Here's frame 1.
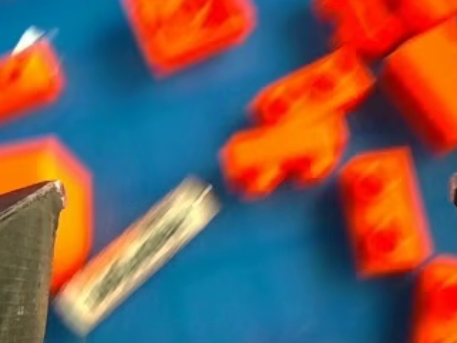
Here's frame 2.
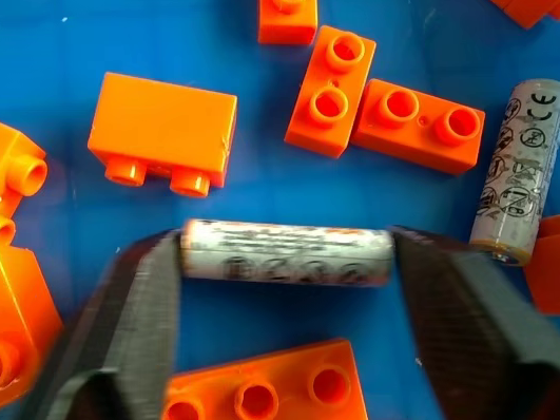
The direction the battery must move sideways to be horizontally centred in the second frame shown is left.
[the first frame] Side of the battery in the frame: left.
